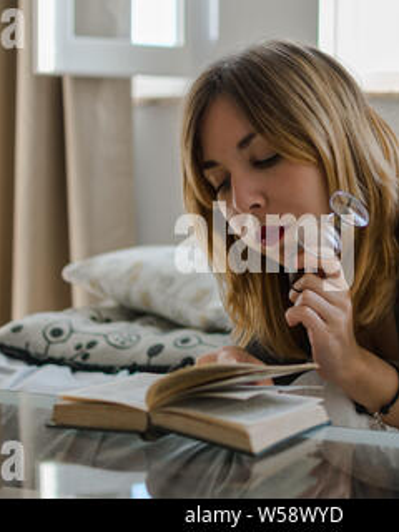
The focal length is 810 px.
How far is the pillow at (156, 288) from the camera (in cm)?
179.8
